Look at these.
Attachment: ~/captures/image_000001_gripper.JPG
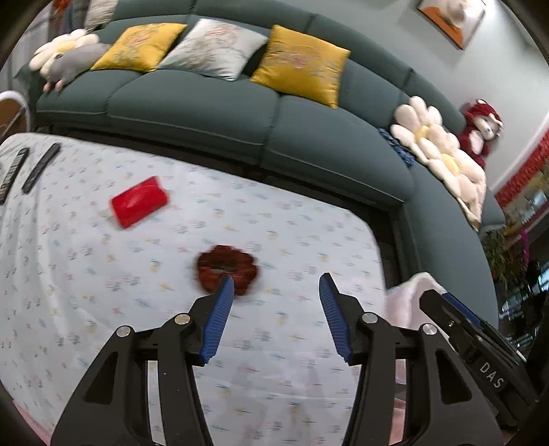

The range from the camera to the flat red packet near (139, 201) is 0.272 metres.
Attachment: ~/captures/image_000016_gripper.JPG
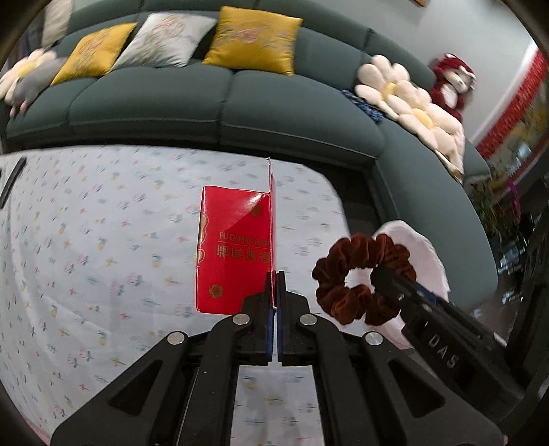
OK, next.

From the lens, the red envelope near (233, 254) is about 0.129 metres away.
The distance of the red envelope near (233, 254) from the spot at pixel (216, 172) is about 0.265 metres.
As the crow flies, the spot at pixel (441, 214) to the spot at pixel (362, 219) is 0.468 metres.
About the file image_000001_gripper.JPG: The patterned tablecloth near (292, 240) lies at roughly 0.361 metres from the camera.
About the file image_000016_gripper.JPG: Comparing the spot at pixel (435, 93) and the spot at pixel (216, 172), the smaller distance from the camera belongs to the spot at pixel (216, 172).
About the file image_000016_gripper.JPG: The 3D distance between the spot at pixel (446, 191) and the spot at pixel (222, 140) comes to 0.988 metres.
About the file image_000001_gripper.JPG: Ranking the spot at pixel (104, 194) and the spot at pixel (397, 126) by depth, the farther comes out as the spot at pixel (397, 126).
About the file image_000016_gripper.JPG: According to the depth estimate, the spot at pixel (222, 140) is 0.770 metres from the camera.
